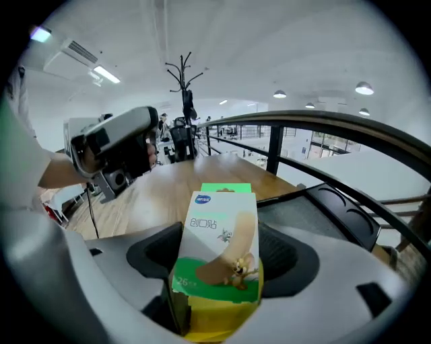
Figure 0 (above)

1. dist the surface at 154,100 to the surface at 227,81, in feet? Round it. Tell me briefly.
My estimate is 11 ft.
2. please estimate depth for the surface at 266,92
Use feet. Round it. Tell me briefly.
The camera is 15 ft from the surface at 266,92.
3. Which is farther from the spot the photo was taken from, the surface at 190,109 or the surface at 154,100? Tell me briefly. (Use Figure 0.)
The surface at 154,100 is deeper.
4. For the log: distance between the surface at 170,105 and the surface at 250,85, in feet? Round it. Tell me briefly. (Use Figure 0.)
approx 14 ft
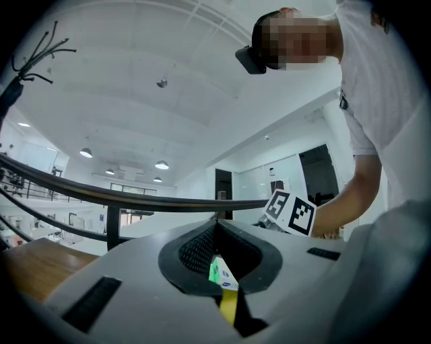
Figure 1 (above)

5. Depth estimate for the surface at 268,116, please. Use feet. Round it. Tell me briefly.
About 6 ft from the camera.
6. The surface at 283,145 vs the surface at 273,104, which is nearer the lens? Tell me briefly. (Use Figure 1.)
Looks like the surface at 273,104.
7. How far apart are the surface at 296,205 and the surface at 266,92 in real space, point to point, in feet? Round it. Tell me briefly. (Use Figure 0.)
They're about 23 ft apart.
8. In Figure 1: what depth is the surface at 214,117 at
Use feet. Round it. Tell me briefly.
About 12 ft.
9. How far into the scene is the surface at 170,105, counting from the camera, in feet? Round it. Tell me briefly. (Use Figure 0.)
Roughly 13 ft from the viewpoint.
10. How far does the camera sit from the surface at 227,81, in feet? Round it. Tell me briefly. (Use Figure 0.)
About 12 ft from the camera.
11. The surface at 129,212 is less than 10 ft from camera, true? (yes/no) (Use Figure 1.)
no
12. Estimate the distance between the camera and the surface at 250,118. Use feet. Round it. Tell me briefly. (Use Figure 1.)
I'd estimate 7 ft.
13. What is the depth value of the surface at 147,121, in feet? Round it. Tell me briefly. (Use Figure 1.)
Depth: 11 ft.
